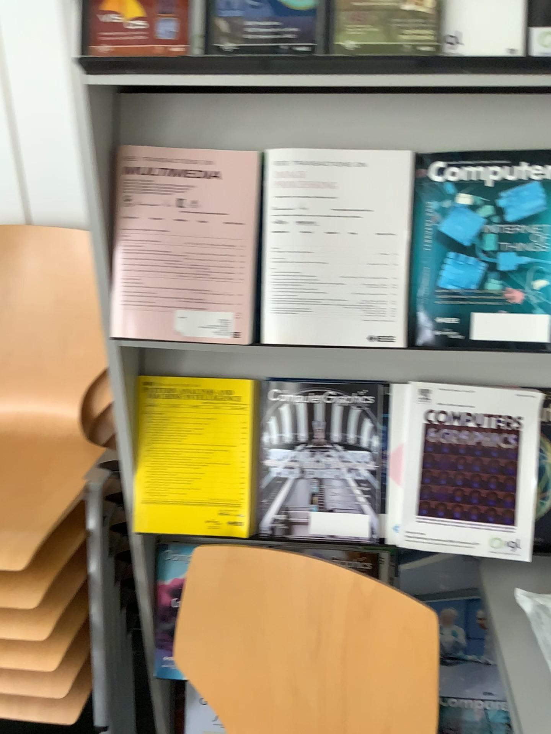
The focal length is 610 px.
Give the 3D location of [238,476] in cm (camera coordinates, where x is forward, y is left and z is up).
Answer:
(105, 6, -20)

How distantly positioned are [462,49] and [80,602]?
1.06 meters

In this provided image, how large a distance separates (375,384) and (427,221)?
0.95 ft

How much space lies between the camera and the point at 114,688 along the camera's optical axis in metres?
1.41

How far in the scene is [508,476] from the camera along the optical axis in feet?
3.31

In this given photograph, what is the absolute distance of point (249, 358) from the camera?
41.7 inches

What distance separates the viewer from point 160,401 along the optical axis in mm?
1049

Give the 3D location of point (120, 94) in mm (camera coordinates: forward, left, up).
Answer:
(893, 225, 387)

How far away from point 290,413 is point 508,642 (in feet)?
1.59

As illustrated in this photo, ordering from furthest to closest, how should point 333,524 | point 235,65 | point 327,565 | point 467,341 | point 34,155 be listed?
point 34,155 → point 333,524 → point 327,565 → point 467,341 → point 235,65

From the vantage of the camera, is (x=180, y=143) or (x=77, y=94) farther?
(x=77, y=94)

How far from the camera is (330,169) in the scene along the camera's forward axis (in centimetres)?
86

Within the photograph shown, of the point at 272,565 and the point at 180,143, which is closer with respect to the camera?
the point at 180,143

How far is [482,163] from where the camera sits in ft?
2.81

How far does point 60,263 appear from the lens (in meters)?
1.26

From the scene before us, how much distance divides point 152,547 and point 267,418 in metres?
0.37

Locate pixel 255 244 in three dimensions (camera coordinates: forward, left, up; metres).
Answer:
(0.88, 0.03, 0.17)

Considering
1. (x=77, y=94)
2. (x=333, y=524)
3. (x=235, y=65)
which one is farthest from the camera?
(x=77, y=94)

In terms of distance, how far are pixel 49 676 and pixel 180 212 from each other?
87 centimetres

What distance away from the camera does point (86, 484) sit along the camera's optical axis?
1.10 m

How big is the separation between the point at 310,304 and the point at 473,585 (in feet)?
2.22

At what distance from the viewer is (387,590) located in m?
0.92
